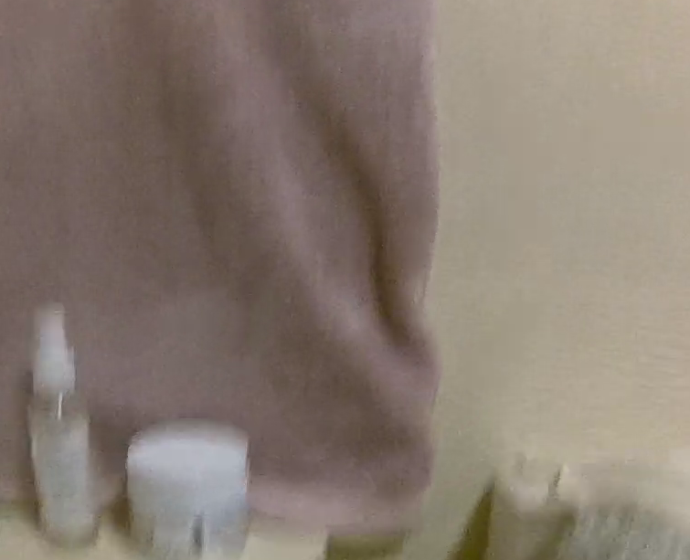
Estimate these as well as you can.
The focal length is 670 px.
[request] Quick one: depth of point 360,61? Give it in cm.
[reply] about 34.1 centimetres
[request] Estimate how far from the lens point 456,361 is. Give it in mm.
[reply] about 427 millimetres
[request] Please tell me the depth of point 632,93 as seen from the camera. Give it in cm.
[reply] about 41.6 centimetres
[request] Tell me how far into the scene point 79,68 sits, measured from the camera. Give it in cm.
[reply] about 32.9 centimetres
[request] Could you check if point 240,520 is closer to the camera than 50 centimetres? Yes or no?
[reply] yes
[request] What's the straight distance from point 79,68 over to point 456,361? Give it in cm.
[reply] about 28.3 centimetres
